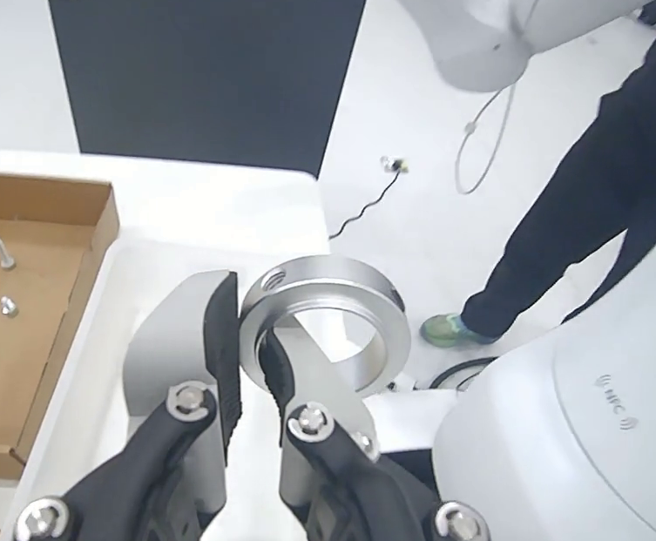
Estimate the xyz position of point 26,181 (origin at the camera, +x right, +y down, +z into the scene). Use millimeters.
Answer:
(-344, -106, 433)

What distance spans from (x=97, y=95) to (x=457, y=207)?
5.406ft

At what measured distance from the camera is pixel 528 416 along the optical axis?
0.347m

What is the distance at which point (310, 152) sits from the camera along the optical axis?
131.4 cm

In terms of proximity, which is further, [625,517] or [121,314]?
[121,314]

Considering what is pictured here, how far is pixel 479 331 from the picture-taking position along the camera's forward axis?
1424mm

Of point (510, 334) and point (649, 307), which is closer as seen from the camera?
point (649, 307)

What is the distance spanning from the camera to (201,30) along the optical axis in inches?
39.69

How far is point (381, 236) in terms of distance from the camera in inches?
73.50

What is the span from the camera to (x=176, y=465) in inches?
2.86

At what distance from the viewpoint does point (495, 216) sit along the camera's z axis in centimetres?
218.5

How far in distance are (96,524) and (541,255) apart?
1.248 m

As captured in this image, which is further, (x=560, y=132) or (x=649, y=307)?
(x=560, y=132)

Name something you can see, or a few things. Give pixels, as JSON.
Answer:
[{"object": "metal ring", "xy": [323, 319]}]

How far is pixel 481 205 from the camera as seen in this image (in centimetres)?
222.2

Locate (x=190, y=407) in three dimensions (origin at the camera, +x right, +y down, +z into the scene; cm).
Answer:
(-2.8, 2.8, 8.0)

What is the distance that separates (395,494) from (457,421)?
39.3 centimetres

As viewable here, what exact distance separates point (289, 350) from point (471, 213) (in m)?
2.166
